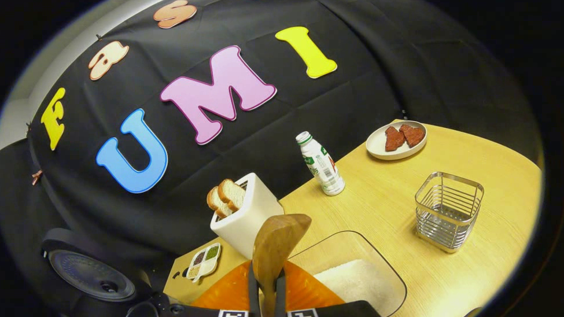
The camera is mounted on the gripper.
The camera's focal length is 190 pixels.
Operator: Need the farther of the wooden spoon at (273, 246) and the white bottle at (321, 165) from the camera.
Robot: the white bottle
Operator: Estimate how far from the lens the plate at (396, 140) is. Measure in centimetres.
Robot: 47.5 cm
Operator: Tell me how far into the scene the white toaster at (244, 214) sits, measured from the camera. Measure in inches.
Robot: 14.1 in
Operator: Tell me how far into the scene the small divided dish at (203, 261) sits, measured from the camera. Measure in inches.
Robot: 18.2 in
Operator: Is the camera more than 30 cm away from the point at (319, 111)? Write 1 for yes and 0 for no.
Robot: 1
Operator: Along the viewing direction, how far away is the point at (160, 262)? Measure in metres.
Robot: 0.571 m
